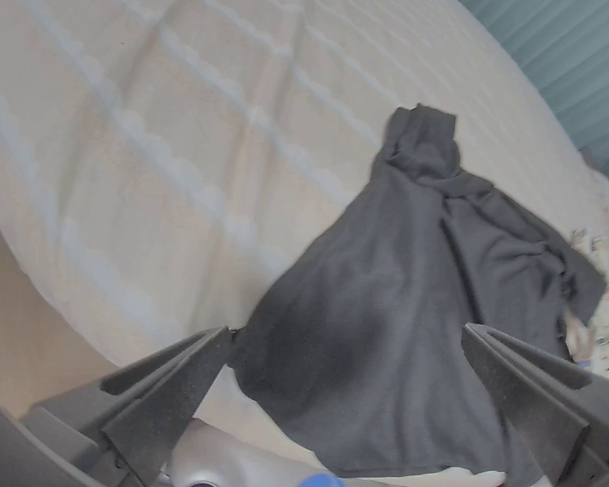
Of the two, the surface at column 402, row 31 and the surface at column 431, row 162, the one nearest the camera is the surface at column 431, row 162.
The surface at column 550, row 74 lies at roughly 787 millimeters from the camera.
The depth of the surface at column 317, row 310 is 158 millimeters.
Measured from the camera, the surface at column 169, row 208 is 146 millimeters away.
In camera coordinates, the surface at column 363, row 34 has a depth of 260 millimeters.
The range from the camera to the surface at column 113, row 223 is 132 millimeters.
